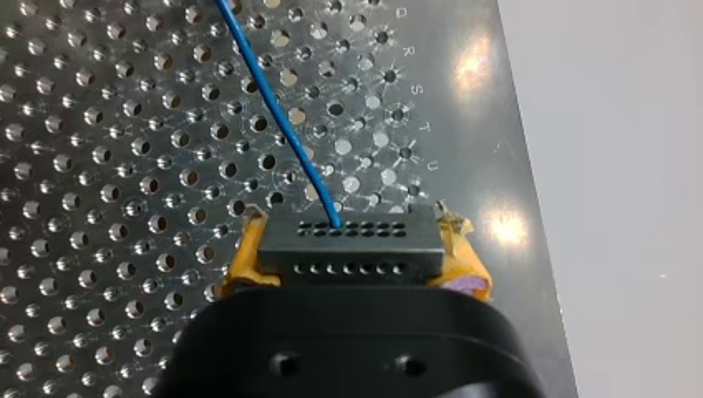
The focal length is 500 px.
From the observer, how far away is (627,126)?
0.873 feet

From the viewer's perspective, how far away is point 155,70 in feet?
0.846

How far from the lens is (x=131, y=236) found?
0.257 metres

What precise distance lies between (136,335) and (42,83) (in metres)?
0.138

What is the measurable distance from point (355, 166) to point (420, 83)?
55 millimetres

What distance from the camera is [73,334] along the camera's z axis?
256mm

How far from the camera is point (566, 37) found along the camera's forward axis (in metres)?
0.265

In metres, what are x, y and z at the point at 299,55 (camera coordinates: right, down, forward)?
(-0.027, -0.078, 0.260)

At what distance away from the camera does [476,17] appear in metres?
0.262

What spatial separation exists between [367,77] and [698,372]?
24.3 centimetres

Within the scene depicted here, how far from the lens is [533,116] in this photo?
0.869 ft

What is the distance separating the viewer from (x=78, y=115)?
0.843 ft

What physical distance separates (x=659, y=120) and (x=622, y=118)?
0.020 meters

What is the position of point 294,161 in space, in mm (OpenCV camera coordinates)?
(-29, -22, 259)

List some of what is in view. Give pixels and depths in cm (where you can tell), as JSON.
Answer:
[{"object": "black connector", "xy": [347, 244], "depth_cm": 11.3}, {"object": "taut cable", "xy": [277, 116]}]
